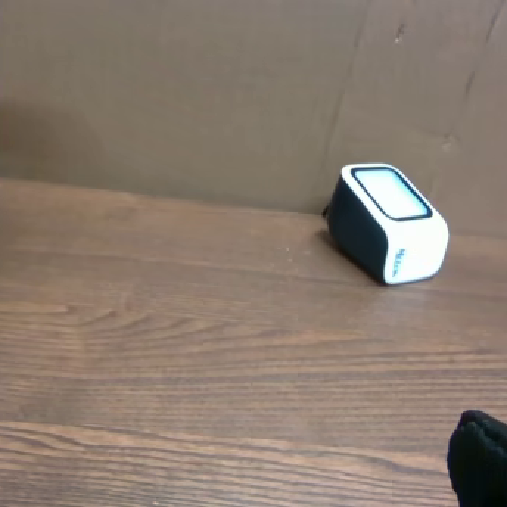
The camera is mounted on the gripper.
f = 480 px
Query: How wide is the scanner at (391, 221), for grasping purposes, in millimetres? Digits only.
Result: 102
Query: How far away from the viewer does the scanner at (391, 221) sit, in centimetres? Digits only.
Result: 47.9
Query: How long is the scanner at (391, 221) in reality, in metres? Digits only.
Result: 0.146
